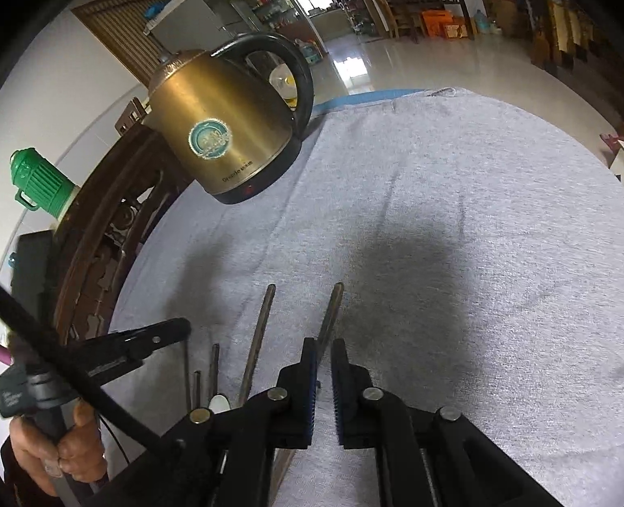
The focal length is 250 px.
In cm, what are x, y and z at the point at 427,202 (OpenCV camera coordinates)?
(9.9, -4.6, 19.6)

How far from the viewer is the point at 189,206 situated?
412 millimetres

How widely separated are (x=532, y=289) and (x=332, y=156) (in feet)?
0.827

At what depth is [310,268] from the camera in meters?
0.215

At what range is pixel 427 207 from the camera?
7.63 inches

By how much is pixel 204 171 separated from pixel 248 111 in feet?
0.310

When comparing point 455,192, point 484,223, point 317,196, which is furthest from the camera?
point 317,196

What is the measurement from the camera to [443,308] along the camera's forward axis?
14.9 centimetres

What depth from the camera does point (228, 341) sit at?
0.706 feet

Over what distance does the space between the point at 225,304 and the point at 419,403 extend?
0.199 m

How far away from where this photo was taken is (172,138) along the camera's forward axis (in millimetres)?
261

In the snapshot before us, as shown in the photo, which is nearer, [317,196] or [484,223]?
[484,223]

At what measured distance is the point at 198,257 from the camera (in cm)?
31.0

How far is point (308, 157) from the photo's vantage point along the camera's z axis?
311 mm

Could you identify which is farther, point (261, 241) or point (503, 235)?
point (261, 241)

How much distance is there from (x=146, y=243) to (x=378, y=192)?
47.6cm

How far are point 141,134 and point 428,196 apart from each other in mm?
724

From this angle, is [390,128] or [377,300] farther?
[390,128]

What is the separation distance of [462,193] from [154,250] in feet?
1.590

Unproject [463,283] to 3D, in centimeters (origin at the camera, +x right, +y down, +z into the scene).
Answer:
(10.6, 1.9, 15.0)

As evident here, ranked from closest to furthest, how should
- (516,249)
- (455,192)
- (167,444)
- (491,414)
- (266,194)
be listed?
(167,444)
(491,414)
(516,249)
(455,192)
(266,194)

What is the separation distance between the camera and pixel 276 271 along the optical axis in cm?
23.2

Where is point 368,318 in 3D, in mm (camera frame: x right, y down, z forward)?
(40, 46, 170)
